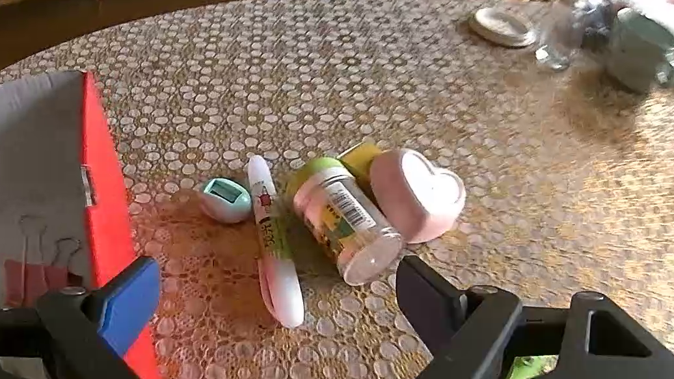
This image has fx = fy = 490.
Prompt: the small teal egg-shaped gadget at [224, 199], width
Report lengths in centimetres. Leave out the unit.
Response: 3.6

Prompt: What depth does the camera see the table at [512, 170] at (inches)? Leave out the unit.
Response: 14.7

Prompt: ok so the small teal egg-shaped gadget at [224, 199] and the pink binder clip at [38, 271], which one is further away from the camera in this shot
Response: small teal egg-shaped gadget

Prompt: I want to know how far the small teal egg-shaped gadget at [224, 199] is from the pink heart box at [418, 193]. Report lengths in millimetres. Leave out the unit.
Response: 131

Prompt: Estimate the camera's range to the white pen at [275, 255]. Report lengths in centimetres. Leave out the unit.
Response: 29.7

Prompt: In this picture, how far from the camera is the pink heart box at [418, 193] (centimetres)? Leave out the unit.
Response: 30.3

